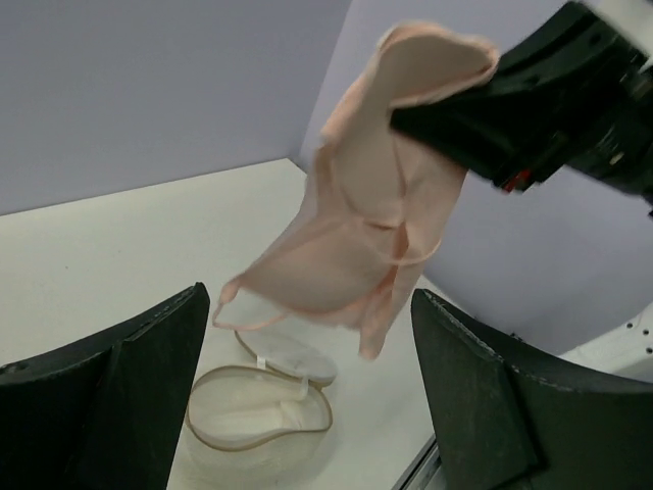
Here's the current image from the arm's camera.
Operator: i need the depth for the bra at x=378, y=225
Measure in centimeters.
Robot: 27.2cm.
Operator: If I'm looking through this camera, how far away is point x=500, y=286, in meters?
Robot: It's about 0.856m away.
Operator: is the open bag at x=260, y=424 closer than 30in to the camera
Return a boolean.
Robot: True
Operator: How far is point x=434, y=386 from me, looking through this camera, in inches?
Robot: 4.7in, roughly.
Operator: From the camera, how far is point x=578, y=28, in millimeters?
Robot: 213mm, roughly.
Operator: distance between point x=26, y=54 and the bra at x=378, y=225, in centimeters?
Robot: Close to 55.2cm.
